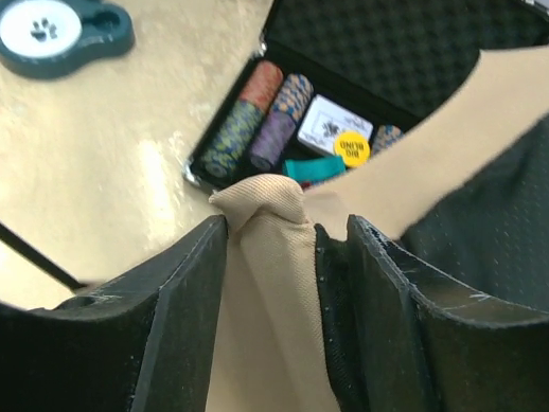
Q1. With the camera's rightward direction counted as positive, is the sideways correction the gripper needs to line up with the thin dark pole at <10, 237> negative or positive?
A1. negative

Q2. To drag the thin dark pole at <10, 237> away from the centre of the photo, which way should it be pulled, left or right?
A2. left

